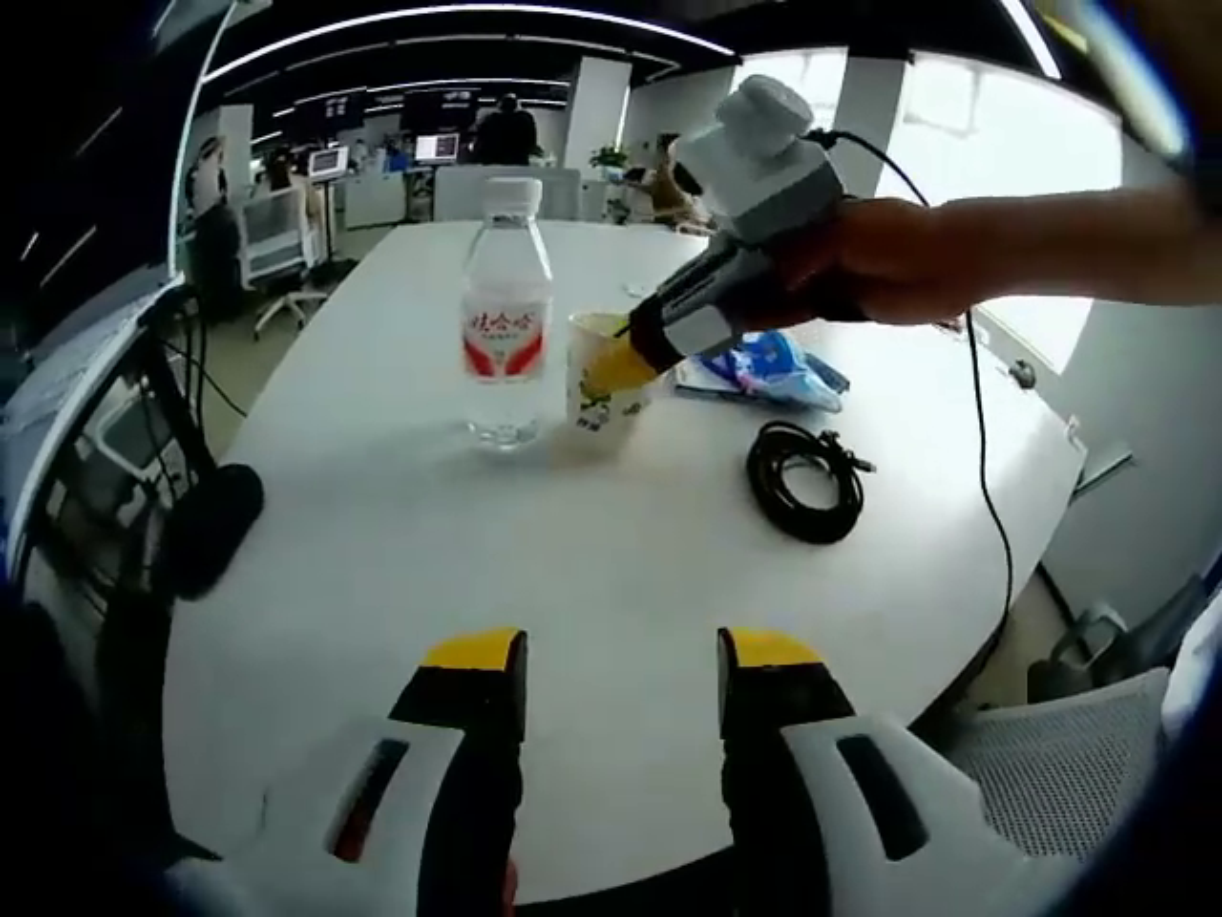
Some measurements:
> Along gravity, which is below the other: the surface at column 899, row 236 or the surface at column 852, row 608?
surface at column 852, row 608
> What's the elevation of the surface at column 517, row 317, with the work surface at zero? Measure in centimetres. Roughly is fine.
10
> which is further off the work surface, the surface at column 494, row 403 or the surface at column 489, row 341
surface at column 489, row 341
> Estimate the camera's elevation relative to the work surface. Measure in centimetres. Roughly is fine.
19
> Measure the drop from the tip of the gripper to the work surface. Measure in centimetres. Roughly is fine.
7
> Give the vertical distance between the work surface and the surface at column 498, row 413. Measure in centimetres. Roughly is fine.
3
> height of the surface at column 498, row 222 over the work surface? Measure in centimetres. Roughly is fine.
15
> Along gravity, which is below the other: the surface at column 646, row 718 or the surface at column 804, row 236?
surface at column 646, row 718
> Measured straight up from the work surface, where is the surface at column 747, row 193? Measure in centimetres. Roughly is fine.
19
